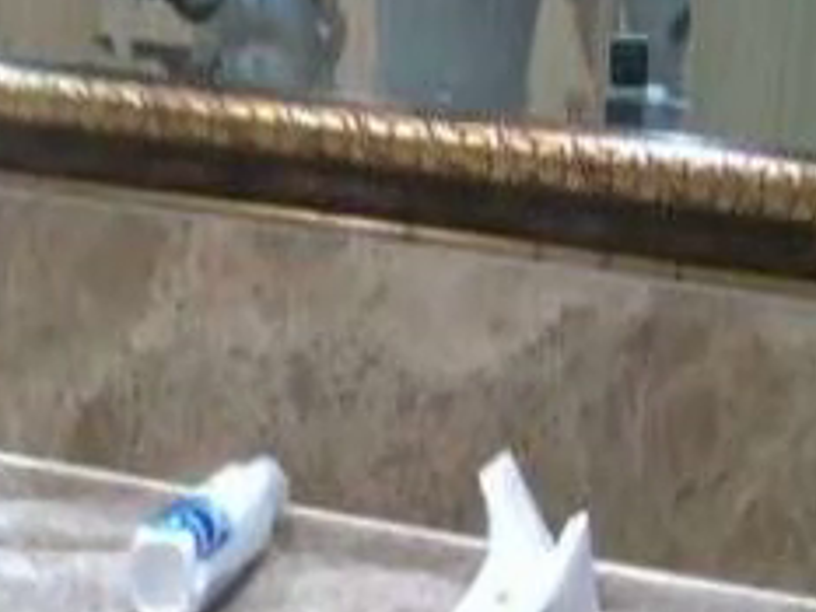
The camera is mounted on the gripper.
A gripper closing on the small tube at [204, 540] needs an opening of about 4.4 cm.
